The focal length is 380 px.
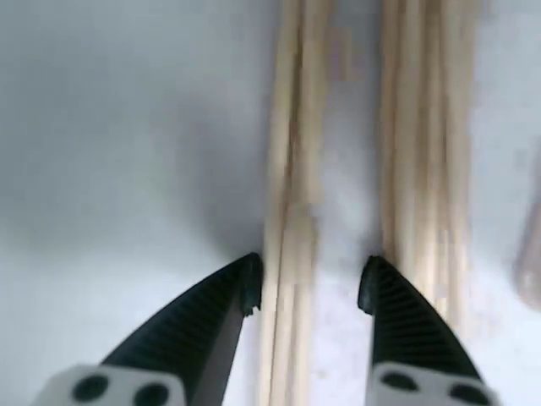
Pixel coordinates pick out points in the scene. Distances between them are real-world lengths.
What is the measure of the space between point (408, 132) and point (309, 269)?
5.9 centimetres

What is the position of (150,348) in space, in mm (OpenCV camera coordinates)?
(-29, 33, 88)

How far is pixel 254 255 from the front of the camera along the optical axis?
0.139 metres

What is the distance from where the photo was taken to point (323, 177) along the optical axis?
134 mm

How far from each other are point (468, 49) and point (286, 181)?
0.230 feet

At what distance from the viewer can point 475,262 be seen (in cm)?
14.2

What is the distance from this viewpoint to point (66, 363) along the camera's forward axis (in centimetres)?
15.9

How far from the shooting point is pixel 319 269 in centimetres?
14.4

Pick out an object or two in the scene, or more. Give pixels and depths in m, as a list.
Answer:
- table [111, 127]: 0.129 m

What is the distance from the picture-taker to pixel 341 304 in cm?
14.9

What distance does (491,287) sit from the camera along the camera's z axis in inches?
5.73

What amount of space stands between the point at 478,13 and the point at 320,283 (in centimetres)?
10.3

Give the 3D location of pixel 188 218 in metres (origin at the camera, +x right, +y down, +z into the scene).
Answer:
(-0.033, 0.006, 0.141)

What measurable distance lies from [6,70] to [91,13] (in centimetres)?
3.4

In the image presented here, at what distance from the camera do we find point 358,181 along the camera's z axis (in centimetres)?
13.5
